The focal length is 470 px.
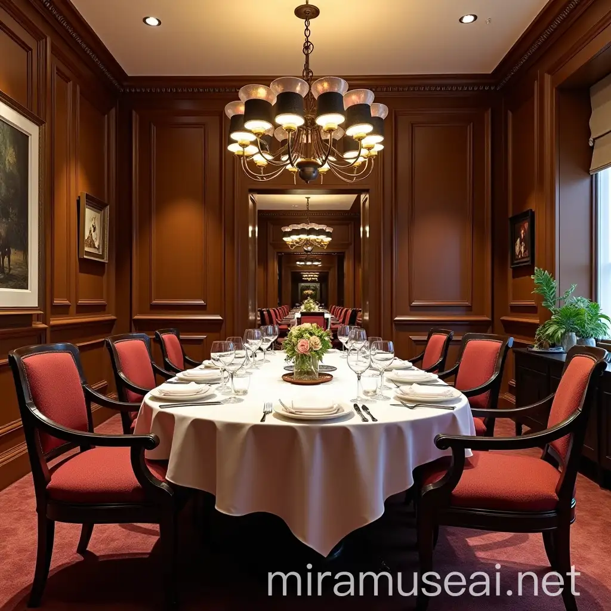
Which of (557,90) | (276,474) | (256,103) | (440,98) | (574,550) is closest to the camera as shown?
(276,474)

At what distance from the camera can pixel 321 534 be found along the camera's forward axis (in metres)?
1.61

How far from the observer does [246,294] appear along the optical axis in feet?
16.7

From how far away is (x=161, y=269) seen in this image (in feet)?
16.7

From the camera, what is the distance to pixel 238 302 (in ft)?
16.7

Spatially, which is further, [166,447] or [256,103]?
[256,103]

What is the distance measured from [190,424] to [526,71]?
4.55 meters

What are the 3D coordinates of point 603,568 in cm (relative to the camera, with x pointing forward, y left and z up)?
(205, -130, -115)

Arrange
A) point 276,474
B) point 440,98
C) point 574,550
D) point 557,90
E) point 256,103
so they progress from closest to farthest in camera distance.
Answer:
point 276,474
point 574,550
point 256,103
point 557,90
point 440,98

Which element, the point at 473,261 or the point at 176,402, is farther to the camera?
the point at 473,261

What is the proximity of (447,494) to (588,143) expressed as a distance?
3.51 metres

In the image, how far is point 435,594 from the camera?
6.12 feet

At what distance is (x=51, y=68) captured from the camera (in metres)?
3.68

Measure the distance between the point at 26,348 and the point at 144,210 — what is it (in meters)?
3.46

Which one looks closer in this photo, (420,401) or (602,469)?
(420,401)

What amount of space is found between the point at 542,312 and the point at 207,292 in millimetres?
3298

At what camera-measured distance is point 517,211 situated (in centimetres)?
473

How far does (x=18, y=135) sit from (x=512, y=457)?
3550mm

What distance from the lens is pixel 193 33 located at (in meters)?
4.07

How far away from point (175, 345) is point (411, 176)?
121 inches

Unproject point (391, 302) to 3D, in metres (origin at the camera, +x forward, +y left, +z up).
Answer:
(5.04, -0.92, 0.04)

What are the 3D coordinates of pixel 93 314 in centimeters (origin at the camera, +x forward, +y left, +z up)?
(455, 206, -9)

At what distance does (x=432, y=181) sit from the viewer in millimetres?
5043
